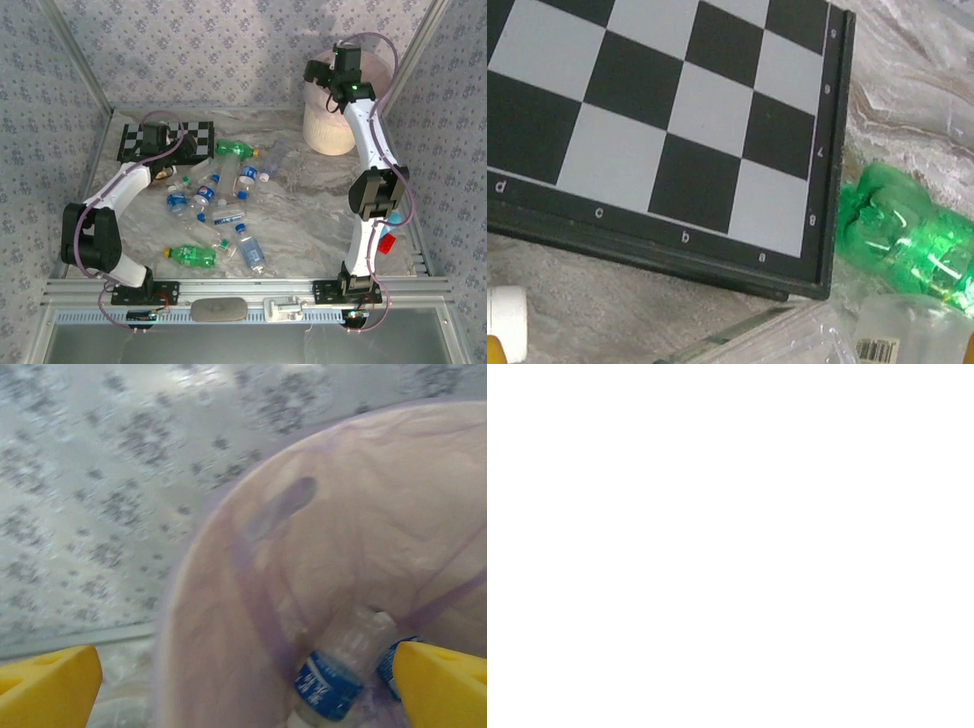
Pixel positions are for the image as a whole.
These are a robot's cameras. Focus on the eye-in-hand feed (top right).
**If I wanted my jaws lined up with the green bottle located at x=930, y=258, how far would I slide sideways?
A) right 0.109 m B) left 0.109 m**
A)

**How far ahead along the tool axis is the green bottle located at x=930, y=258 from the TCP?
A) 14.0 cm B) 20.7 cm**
A)

